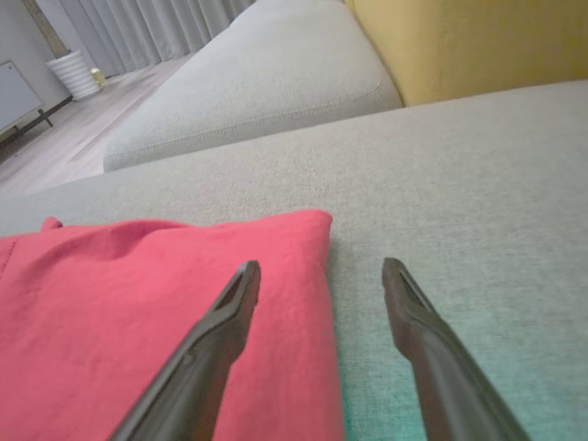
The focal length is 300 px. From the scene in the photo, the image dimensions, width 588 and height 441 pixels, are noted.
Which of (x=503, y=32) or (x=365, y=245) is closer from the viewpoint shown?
(x=365, y=245)

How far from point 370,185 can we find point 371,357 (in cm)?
12.1

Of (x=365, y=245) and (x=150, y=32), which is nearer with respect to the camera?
(x=365, y=245)

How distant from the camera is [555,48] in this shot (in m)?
0.35

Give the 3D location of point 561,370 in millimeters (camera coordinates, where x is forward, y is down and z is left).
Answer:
(97, 55, -99)

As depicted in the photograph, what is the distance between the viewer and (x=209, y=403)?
0.07 metres

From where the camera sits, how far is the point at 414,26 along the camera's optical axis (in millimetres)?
417

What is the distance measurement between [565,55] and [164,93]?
682mm

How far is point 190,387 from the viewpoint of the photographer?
0.06 metres

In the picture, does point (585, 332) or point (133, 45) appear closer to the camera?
point (585, 332)

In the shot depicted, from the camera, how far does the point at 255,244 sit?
0.15 m

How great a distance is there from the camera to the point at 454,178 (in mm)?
190

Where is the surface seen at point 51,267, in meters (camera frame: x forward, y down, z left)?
(0.164, 0.025, 0.128)

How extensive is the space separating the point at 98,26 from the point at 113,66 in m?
0.39

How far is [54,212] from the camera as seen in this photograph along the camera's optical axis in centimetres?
31.9

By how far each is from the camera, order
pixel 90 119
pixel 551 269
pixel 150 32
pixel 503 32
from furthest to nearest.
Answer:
pixel 150 32 > pixel 90 119 > pixel 503 32 > pixel 551 269

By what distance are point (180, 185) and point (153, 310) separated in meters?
0.17

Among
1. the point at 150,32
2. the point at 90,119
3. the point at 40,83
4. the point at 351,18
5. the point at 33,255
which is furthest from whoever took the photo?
the point at 150,32

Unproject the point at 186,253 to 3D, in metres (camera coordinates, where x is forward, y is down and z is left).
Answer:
(0.156, 0.017, 0.054)

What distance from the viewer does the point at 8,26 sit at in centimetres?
258.7

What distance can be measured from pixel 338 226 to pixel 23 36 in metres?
3.77

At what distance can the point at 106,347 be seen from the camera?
13.0 cm

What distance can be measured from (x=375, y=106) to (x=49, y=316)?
476mm
